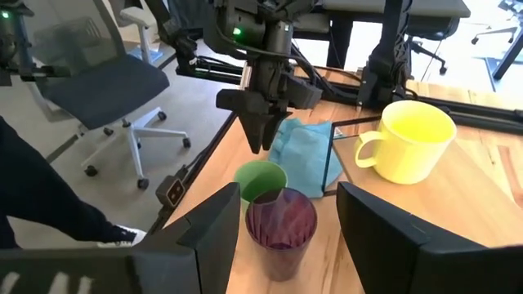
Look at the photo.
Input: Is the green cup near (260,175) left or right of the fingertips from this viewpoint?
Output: left
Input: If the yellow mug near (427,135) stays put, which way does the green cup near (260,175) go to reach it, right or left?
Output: right
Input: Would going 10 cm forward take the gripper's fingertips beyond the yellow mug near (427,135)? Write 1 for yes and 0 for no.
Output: 0
